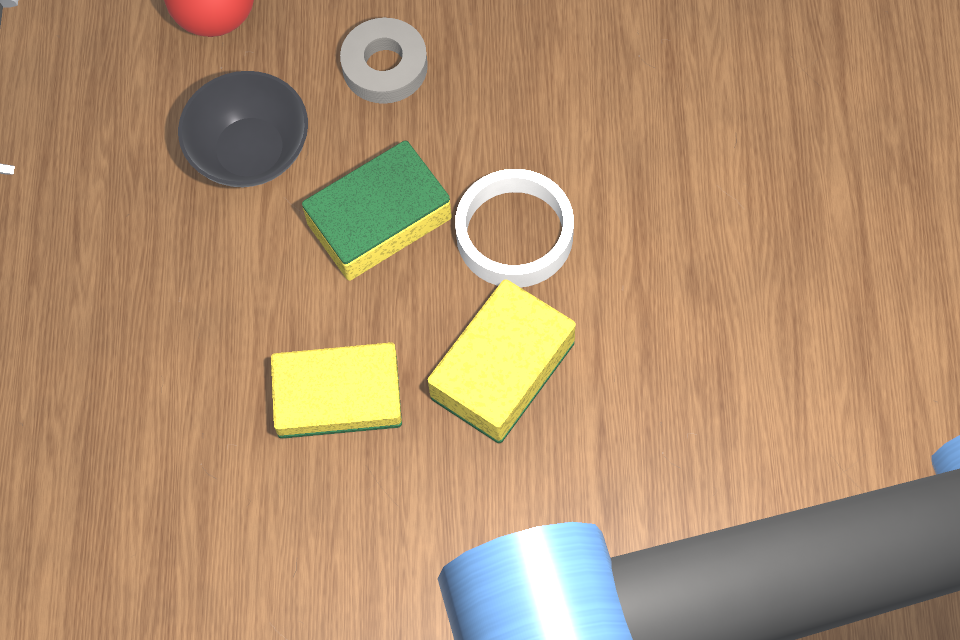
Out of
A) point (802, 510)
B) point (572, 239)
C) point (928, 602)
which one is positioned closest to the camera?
point (802, 510)

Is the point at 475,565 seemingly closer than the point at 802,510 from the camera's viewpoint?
Yes

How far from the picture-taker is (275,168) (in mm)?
1416

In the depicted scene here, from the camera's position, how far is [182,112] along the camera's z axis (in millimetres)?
1407

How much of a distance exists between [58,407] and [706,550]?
0.588 metres

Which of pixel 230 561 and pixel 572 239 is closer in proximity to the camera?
pixel 230 561

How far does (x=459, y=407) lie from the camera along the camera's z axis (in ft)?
4.298

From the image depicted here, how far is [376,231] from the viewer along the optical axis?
1359 millimetres

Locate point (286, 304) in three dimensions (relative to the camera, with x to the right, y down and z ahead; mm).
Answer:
(-151, -12, 1377)

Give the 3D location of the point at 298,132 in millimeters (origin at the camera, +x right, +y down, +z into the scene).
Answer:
(-146, -151, 1415)

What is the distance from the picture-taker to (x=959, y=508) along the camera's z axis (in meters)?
1.041

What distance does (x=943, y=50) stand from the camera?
57.10 inches

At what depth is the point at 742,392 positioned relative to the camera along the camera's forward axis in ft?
4.384

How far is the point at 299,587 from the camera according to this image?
1286mm

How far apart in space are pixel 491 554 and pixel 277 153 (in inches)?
23.39

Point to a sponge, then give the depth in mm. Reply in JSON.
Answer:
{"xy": [335, 390], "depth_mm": 1321}

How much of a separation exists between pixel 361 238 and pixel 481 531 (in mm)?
244

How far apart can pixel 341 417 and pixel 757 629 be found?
1.444ft
